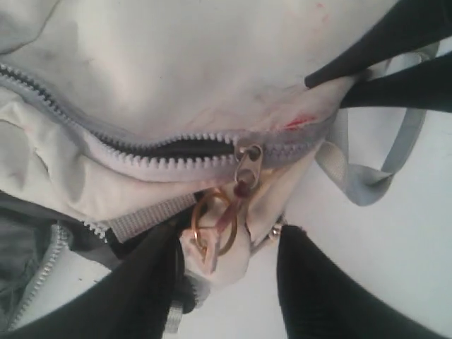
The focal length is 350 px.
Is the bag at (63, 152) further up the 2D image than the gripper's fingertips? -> Yes.
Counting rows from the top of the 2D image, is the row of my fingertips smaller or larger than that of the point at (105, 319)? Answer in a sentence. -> The row number is smaller for the fingertips.
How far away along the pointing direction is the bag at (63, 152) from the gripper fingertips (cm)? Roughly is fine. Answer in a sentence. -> The bag at (63, 152) lies ahead of the gripper tips, along the gripper axis, by 4 centimetres.
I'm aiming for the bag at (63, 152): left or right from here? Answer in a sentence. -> Compared with the jaws, the bag at (63, 152) is off to the left.
